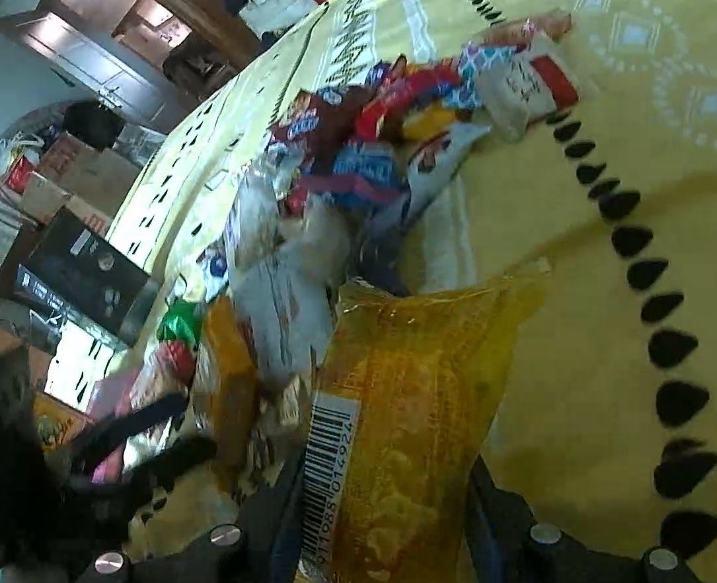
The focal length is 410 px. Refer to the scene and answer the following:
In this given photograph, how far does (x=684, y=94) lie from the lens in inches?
5.81

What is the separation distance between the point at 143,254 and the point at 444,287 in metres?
0.597

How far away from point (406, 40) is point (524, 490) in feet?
1.559

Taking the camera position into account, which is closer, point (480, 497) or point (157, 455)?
point (480, 497)

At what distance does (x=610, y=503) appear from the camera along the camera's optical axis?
91 millimetres

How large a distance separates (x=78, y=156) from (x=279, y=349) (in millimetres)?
2087

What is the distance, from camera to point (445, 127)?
0.253 meters

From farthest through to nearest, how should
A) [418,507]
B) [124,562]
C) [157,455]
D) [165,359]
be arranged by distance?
[165,359] > [157,455] > [418,507] > [124,562]

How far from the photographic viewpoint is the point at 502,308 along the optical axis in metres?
0.099

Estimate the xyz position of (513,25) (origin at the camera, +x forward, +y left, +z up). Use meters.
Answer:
(0.246, -0.111, 0.210)

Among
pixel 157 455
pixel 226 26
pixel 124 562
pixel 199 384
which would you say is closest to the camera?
pixel 124 562

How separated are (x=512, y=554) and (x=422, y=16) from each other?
565mm

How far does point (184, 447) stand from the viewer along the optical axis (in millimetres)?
170

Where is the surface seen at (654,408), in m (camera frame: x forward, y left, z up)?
(0.098, -0.093, -0.033)

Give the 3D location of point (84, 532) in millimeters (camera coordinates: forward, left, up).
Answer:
(128, 129, -101)

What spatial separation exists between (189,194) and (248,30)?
1.593 meters

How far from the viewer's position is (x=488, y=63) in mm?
236

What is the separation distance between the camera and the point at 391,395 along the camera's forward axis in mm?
92

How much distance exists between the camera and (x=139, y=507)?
14.2 centimetres

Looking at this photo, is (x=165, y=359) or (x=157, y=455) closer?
(x=157, y=455)

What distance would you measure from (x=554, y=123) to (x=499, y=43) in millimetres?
97

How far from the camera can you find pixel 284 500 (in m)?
0.085

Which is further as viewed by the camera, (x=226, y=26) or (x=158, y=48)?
(x=158, y=48)
